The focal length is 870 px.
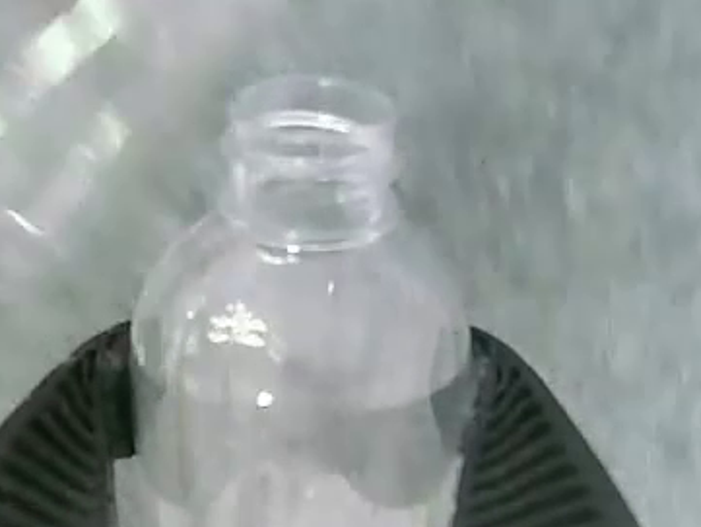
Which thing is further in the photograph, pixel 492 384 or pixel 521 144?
pixel 521 144

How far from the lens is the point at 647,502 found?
28.5 cm

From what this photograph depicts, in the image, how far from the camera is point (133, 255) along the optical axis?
0.224 metres

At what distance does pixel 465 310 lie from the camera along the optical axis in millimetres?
255

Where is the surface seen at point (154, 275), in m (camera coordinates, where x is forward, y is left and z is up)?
(0.227, 0.051, -0.003)

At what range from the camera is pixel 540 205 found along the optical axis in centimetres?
25.5

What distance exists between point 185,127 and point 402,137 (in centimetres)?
5.9

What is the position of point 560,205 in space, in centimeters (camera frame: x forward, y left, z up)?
(25.6, -6.1, 1.7)

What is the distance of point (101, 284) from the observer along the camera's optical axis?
0.733 feet

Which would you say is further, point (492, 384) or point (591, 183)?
point (591, 183)

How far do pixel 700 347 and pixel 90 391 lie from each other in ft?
0.716

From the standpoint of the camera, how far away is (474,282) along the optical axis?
25.4cm

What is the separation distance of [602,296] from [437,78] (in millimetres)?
85

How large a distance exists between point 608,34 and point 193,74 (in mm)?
119

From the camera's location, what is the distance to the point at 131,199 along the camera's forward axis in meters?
0.221

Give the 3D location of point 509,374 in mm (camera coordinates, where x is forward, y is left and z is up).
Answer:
(123, -22, -15)

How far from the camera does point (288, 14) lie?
0.223m

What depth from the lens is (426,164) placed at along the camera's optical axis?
24.2cm

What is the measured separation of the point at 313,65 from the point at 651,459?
16.4cm
